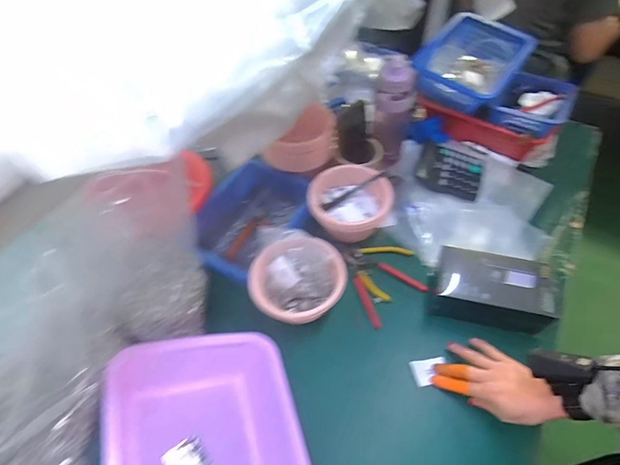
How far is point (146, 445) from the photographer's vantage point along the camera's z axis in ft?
1.618

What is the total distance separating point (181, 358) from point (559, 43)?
144.3 centimetres

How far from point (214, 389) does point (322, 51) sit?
48.0 cm

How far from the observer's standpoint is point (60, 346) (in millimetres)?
553

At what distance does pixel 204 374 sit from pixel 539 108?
0.927 m

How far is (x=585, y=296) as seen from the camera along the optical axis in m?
1.718

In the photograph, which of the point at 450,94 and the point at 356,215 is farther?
the point at 450,94

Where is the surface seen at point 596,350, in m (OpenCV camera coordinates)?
(1.384, 0.570, 1.720)

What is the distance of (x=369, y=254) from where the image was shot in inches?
29.14

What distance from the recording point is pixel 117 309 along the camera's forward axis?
0.623 meters

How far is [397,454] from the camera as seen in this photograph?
572mm

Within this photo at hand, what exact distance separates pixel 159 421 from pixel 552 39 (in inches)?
58.07

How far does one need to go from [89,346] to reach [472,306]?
1.928 ft

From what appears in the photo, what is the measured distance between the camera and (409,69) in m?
0.714

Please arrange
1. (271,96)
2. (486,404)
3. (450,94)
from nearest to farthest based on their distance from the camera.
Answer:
(271,96) < (486,404) < (450,94)

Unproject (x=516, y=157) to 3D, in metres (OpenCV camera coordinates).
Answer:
(0.505, -0.184, 0.884)

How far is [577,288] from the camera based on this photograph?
1.726 metres

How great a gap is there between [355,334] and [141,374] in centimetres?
33.1

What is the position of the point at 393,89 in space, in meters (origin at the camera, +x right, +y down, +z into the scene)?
(0.167, -0.284, 0.734)

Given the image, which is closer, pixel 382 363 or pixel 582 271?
pixel 382 363

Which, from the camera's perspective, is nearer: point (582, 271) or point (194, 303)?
point (194, 303)

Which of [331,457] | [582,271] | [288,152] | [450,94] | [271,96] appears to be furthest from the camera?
[582,271]

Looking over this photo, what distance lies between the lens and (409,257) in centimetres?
72.8
